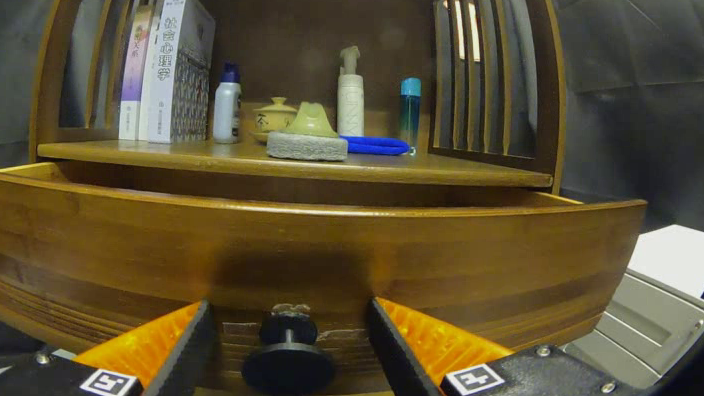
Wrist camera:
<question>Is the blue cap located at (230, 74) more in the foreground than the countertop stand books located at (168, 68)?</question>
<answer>No.</answer>
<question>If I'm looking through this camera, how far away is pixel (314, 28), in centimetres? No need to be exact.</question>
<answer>55 cm.</answer>
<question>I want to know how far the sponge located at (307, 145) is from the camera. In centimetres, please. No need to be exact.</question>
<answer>27 cm.</answer>
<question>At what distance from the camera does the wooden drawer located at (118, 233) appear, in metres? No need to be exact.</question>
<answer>0.12 m.</answer>
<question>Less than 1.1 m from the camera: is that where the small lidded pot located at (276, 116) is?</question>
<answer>Yes.</answer>
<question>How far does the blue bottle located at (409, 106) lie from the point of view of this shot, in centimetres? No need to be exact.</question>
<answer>53 cm.</answer>
